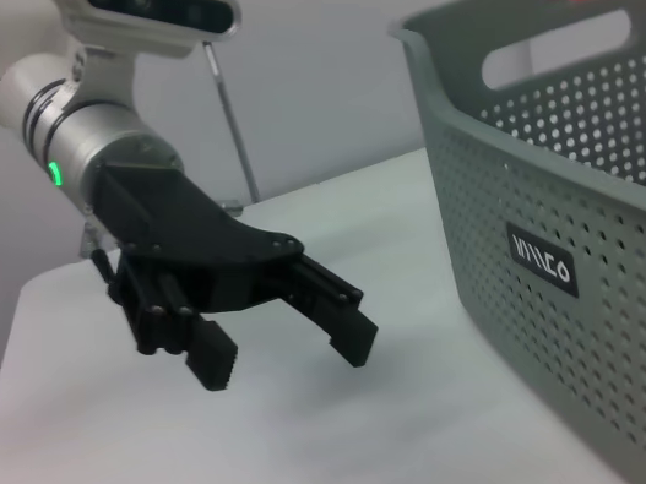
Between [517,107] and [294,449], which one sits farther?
[517,107]

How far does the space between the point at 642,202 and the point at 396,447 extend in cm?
21.1

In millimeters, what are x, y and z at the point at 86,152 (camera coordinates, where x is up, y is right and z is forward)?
(46, -121, 383)

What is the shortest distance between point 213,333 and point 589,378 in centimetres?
16.8

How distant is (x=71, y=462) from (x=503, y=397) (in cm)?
26.6

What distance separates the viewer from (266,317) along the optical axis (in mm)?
564

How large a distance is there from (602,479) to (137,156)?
279 mm

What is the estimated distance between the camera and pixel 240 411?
467 millimetres

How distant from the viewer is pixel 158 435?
1.526ft

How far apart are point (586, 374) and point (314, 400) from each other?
17.9cm

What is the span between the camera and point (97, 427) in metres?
0.492

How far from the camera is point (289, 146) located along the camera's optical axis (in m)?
0.798

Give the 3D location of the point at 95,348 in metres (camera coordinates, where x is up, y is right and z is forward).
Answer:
(-0.084, -0.180, 0.588)

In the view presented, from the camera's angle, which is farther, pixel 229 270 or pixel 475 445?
pixel 475 445

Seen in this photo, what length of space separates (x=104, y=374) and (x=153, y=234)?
24.9cm

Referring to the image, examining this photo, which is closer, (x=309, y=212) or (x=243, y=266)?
(x=243, y=266)

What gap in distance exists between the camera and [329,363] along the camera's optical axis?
0.489 meters

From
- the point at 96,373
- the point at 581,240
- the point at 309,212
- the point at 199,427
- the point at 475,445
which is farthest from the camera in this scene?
the point at 309,212

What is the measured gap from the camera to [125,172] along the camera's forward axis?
379mm

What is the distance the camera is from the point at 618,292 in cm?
28.8

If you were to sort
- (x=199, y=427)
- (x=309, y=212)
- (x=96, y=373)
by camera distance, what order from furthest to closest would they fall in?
(x=309, y=212), (x=96, y=373), (x=199, y=427)

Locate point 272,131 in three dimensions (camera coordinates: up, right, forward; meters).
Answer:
(0.117, -0.053, 0.787)

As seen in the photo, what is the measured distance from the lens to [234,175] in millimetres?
798
